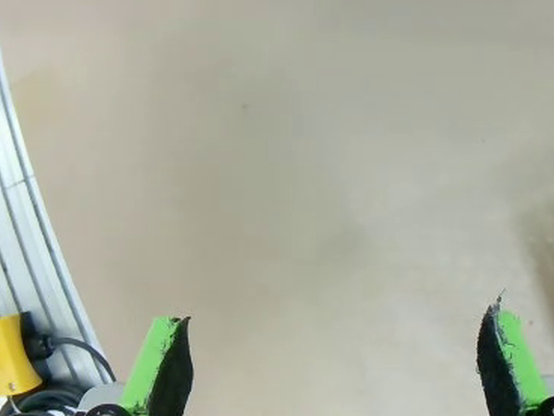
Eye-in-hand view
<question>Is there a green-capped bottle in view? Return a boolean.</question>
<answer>false</answer>
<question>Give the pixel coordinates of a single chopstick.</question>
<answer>I can't spot any single chopstick.</answer>
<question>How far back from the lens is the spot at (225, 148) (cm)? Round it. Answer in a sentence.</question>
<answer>Seen from the camera, the spot at (225, 148) lies at a depth of 36 cm.</answer>
